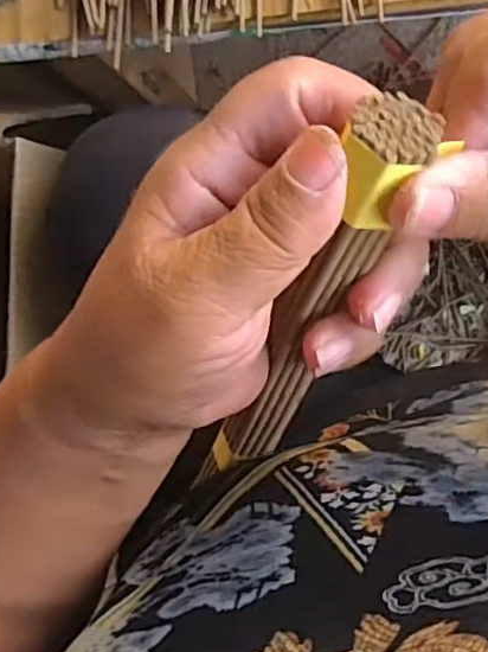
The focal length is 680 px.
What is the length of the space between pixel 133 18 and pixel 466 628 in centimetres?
38.3

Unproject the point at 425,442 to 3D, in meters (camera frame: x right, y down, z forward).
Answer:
(0.068, 0.043, 0.243)

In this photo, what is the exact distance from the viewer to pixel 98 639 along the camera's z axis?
0.210 meters

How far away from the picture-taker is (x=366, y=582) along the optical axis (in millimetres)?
189

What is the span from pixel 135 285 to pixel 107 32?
31.2 cm

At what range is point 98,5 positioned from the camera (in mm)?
418

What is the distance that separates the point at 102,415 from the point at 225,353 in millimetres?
44

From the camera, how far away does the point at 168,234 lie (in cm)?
16.8

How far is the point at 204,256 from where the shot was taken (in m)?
0.158

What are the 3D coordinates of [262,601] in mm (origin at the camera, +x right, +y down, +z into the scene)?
(7, 76, 195)

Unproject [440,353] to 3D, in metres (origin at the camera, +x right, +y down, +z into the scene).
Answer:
(0.235, 0.033, 0.778)

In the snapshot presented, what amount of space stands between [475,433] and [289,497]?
73mm

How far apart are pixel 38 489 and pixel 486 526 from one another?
0.136 metres

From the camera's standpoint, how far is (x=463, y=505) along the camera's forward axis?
0.207m

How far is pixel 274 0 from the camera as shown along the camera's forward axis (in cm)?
39.1

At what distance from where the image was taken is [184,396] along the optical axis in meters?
0.180

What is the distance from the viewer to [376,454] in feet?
0.792

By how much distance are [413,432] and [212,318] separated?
0.123 meters
